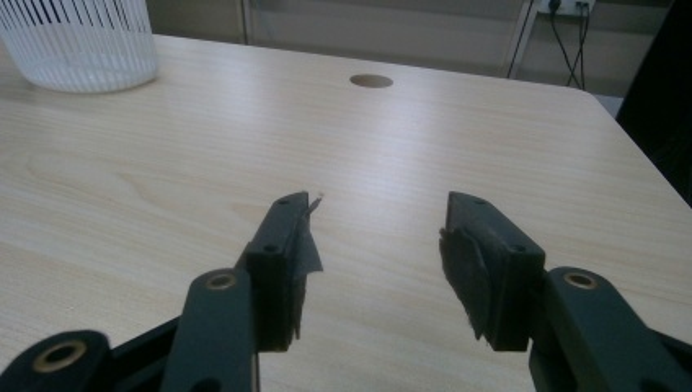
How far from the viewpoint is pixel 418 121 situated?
0.386 meters

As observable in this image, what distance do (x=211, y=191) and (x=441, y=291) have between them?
6.70 inches

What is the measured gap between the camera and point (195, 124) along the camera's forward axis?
1.136ft

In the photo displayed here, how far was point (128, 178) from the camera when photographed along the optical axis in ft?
0.855

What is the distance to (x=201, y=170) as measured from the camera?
0.277 m

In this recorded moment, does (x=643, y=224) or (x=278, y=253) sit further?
(x=643, y=224)

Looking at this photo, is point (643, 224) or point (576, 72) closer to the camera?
point (643, 224)

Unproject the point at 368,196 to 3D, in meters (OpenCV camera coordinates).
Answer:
(0.017, 0.000, 0.262)

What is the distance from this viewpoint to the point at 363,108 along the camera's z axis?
15.94 inches

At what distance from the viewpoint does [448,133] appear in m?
0.367

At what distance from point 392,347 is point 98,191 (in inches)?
8.79

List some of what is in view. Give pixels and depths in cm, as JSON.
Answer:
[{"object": "basket", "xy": [80, 41], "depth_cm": 37.8}]

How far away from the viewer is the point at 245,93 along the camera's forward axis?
0.421 metres

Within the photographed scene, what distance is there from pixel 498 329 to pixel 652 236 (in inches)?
9.79

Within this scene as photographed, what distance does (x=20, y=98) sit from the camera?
14.87 inches

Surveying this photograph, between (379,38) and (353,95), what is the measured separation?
1.241m

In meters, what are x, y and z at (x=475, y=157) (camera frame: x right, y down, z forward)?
(0.121, -0.036, 0.326)

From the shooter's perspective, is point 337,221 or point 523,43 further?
point 523,43
